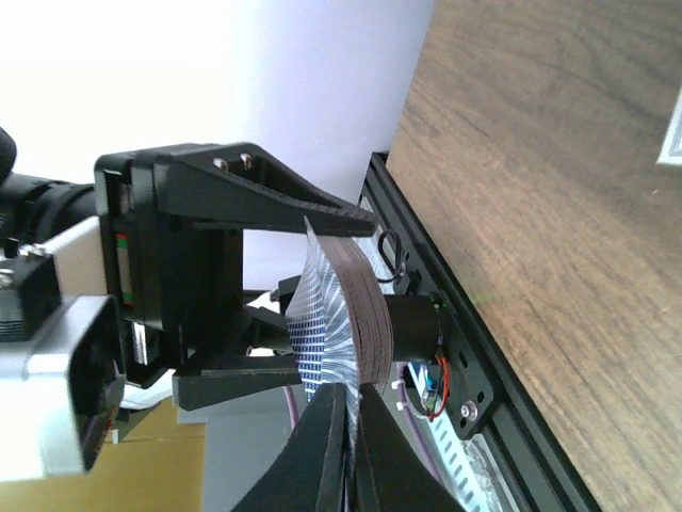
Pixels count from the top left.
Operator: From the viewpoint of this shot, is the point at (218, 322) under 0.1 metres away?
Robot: Nope.
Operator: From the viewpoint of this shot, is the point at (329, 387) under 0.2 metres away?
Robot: Yep.
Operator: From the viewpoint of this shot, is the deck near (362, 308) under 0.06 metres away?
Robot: Nope.
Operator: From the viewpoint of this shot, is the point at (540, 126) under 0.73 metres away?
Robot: Yep.
